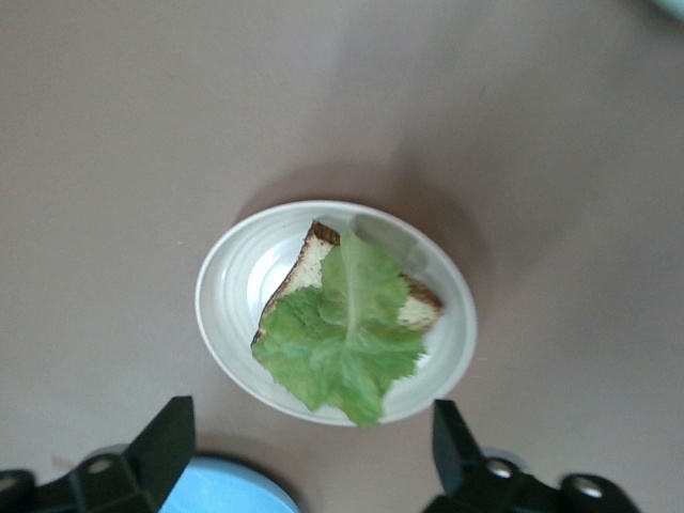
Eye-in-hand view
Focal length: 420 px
the lettuce @ <342, 343> horizontal offset from tool tip: 1.0 cm right.
pre-approach fingertip alignment for the bread @ <310, 262>: 1.1 cm left, 4.3 cm up.
fingertips → the beige plate @ <229, 309>: 17.1 cm.
the lettuce @ <342, 343> approach depth from the fingertips: 7.7 cm.
